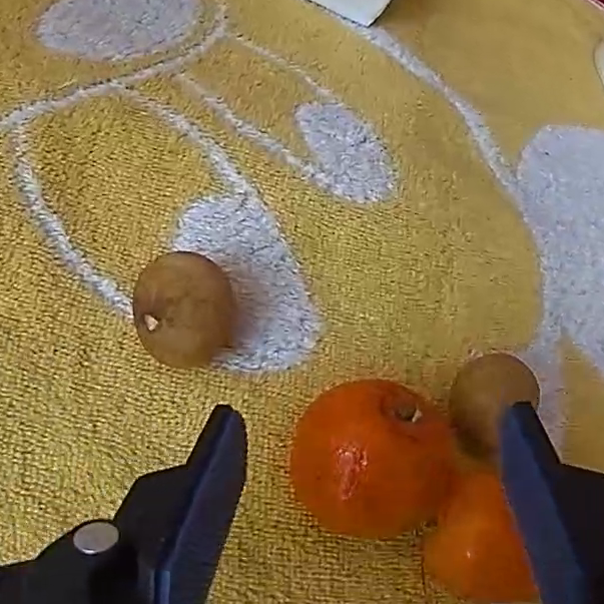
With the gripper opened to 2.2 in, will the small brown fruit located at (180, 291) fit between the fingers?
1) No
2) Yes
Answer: 2
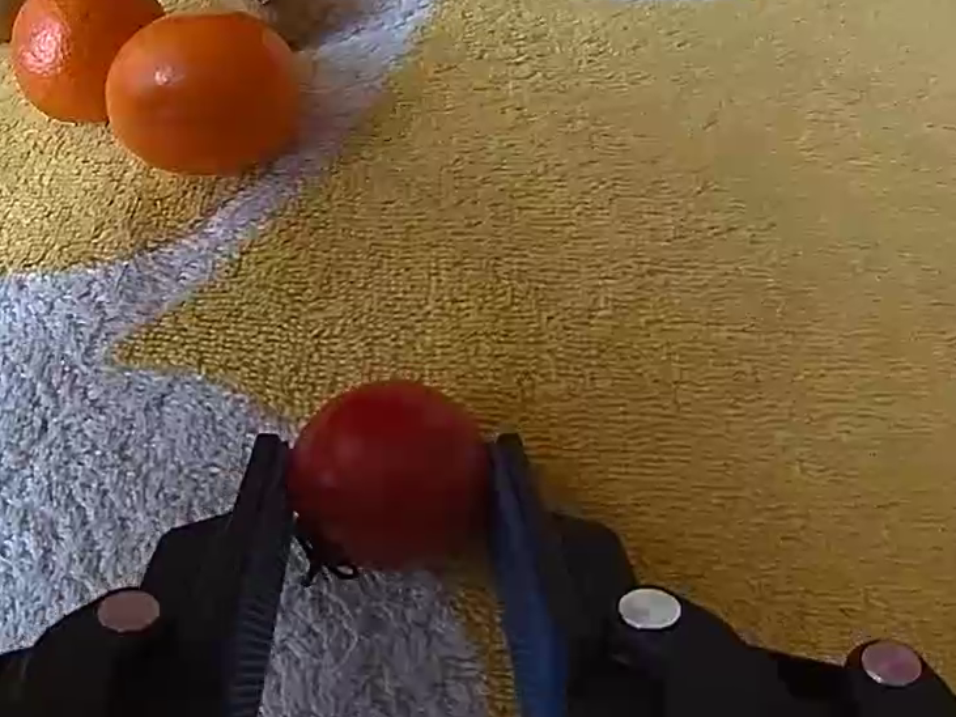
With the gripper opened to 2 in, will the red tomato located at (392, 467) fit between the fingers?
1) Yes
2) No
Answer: 1
